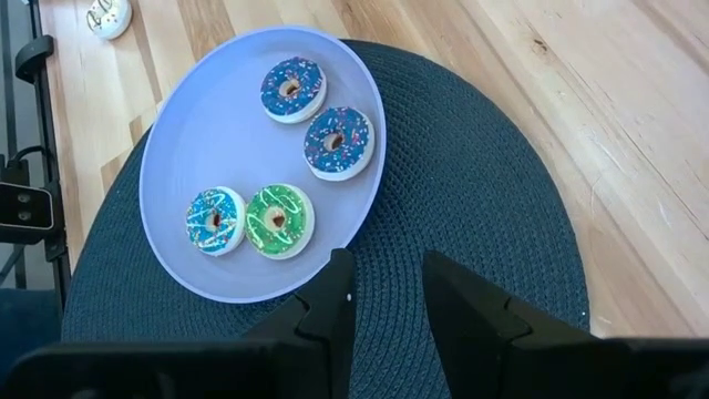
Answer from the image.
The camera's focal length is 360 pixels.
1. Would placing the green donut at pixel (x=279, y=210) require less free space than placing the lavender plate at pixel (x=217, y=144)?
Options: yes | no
yes
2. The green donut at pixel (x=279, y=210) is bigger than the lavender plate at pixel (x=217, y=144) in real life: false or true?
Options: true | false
false
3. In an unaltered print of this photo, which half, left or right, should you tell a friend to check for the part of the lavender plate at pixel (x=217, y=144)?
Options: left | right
left
